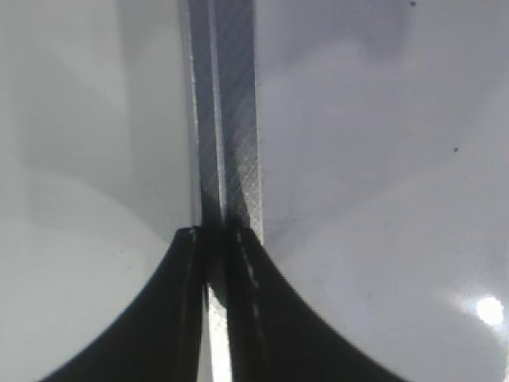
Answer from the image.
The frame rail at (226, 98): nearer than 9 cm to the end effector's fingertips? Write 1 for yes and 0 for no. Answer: 1
